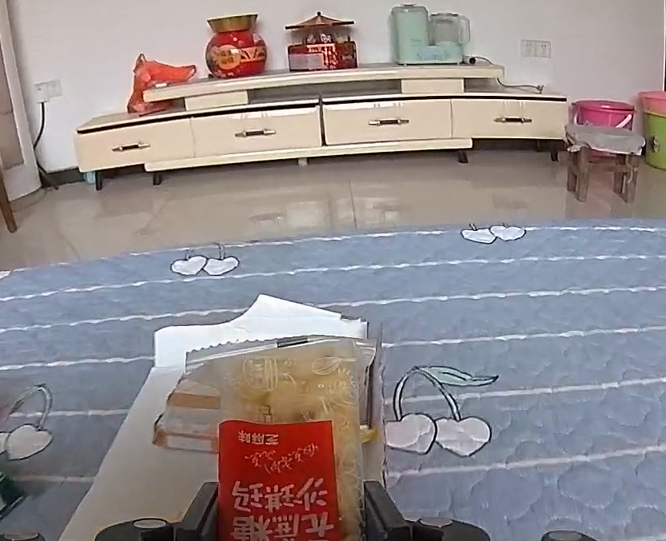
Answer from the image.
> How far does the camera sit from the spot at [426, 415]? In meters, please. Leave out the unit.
0.341
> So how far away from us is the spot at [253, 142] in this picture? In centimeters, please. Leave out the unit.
242.3
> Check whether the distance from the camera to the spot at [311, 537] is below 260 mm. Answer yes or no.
yes
